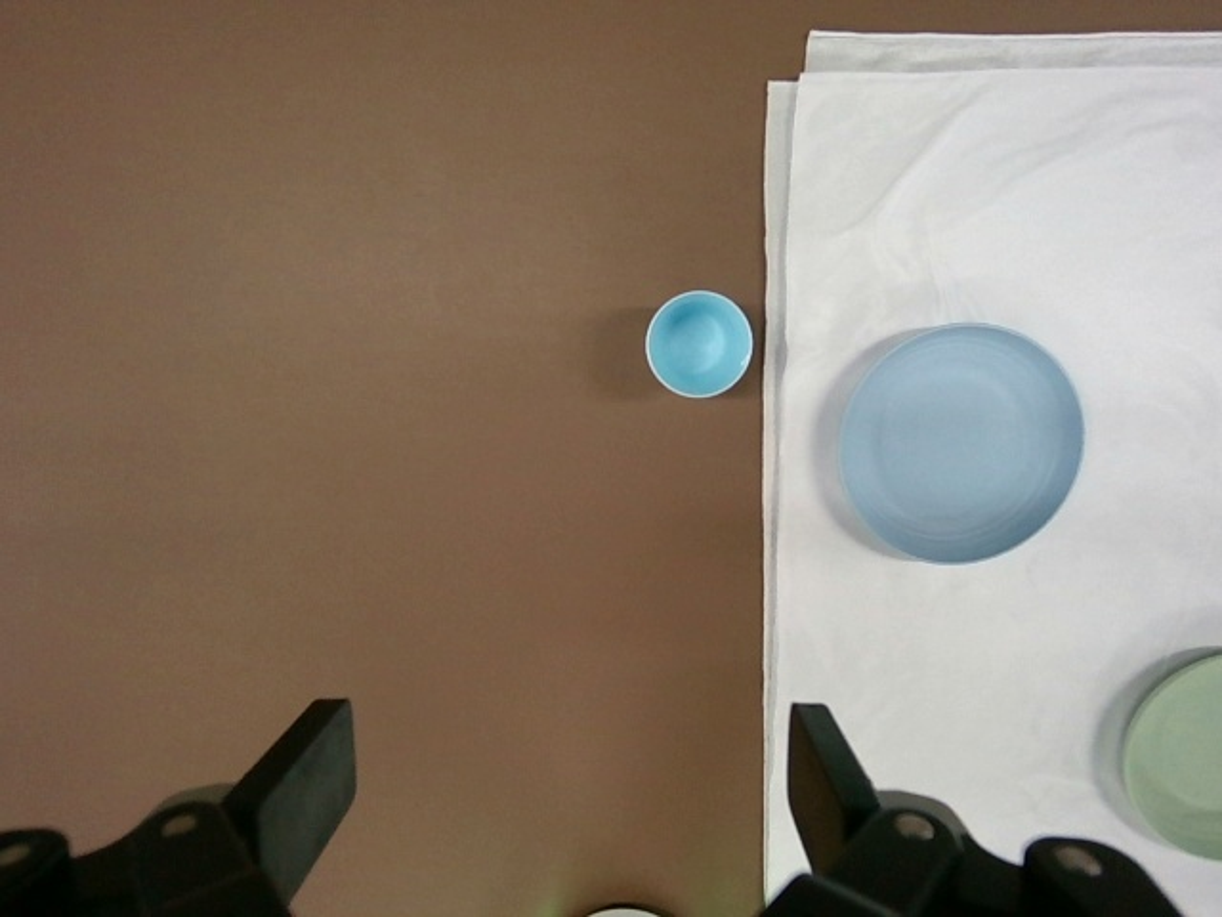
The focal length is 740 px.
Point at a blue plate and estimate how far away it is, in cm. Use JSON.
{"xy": [961, 428], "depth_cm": 61.0}
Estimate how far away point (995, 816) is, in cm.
67.3
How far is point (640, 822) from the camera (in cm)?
69.0
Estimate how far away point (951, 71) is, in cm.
57.0
